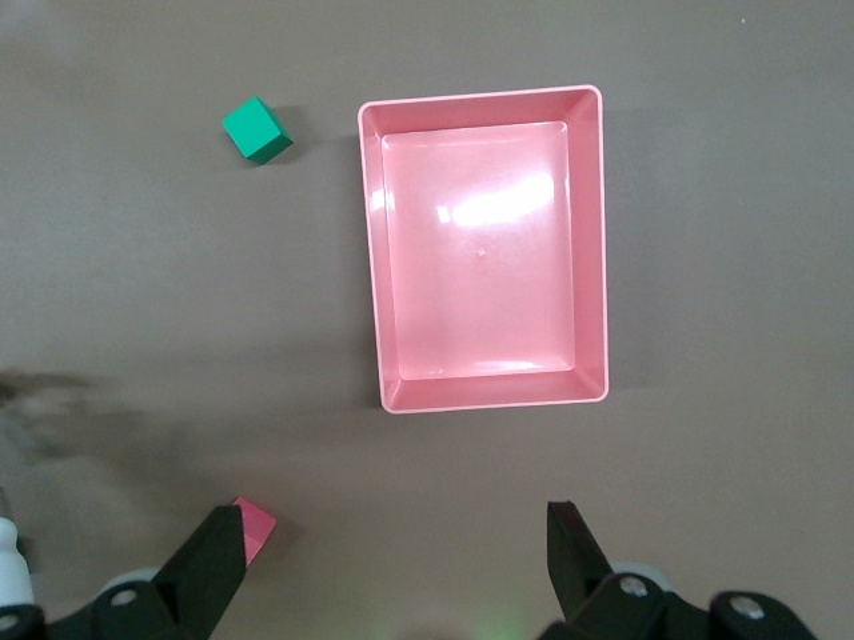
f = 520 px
narrower than 3 centimeters, the green cube?
no
